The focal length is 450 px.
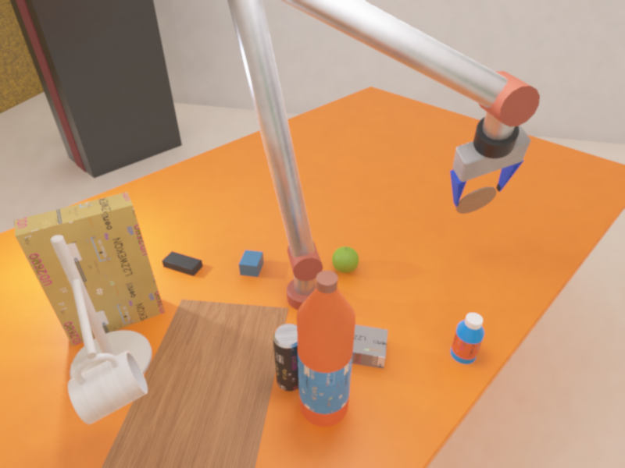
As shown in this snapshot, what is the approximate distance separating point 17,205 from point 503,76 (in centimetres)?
265.2

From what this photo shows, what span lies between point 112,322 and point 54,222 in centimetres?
26.1

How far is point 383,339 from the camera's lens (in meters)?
0.874

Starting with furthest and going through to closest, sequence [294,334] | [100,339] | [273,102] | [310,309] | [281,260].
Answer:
[281,260] > [100,339] > [294,334] > [273,102] > [310,309]

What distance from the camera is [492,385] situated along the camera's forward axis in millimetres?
1574

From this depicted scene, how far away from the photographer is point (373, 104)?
1.927m

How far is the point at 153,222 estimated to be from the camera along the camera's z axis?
1246 mm

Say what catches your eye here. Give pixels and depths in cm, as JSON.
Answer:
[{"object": "coaster", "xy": [476, 200], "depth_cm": 94.7}, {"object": "block", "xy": [251, 263], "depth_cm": 105.5}, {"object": "bottle", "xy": [467, 339], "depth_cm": 83.0}]

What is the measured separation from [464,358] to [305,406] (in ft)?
1.074

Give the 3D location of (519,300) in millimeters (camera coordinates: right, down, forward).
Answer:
(466, 151, 1006)

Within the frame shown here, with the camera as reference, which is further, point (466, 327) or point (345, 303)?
point (466, 327)

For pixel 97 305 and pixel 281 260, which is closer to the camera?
pixel 97 305

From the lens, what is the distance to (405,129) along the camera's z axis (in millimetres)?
1731

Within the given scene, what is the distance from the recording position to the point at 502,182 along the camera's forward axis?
2.976 ft

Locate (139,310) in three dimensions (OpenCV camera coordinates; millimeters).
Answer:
(-365, 161, 940)

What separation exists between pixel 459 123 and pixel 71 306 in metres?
1.507

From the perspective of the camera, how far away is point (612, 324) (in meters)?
1.797

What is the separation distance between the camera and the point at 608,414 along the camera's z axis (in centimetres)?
148.7
